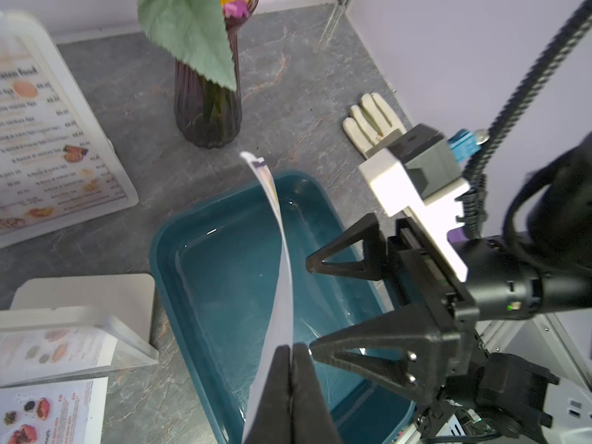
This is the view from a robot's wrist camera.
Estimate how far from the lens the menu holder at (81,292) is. 30.6 cm
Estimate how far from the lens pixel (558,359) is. 54.6 cm
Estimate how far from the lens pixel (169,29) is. 18.9 cm
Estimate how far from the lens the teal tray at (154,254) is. 28.2 cm
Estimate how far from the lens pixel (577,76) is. 40.2 cm
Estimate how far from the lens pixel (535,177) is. 13.6 cm
